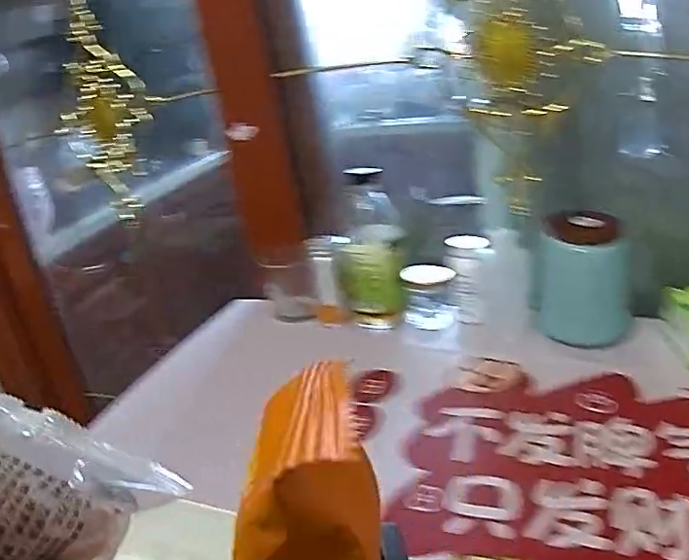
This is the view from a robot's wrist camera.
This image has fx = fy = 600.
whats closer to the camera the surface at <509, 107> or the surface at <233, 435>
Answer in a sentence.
The nearer one is the surface at <233, 435>.
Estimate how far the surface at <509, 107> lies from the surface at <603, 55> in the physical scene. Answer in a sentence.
It's about 13.4 cm.
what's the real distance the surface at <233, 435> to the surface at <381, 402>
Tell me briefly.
Best guess: 15.6 cm.
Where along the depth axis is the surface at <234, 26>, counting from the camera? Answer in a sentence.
That's 72.6 cm.
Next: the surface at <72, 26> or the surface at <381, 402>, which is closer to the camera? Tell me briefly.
Should be the surface at <381, 402>.
